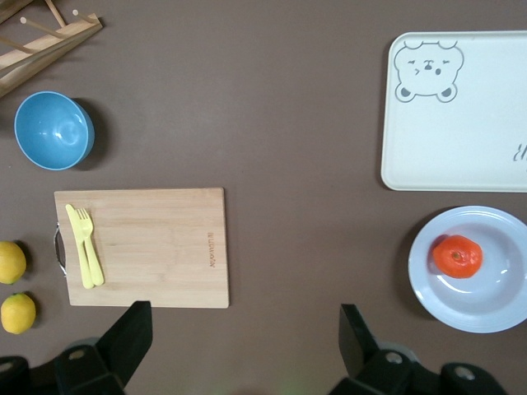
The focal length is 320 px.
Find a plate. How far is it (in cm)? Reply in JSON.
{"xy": [485, 308], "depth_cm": 59.8}
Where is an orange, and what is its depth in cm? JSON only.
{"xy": [459, 256], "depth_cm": 55.6}
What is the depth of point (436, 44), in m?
0.534
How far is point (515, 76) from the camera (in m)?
0.534
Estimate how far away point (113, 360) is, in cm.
11.6
